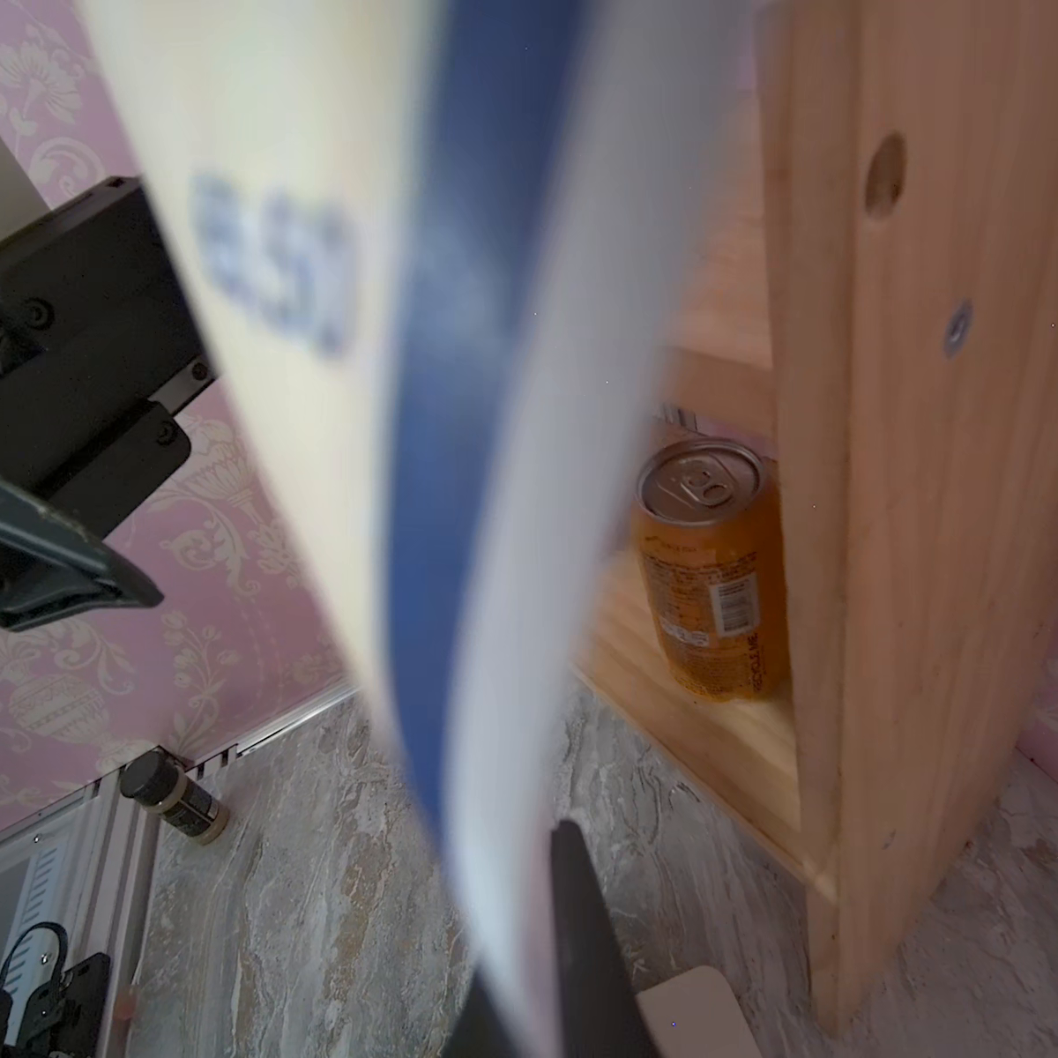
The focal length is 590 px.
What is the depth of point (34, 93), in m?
0.420
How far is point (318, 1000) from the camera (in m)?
0.465
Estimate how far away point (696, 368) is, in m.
0.126
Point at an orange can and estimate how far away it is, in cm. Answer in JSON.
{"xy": [710, 567], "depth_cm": 23.7}
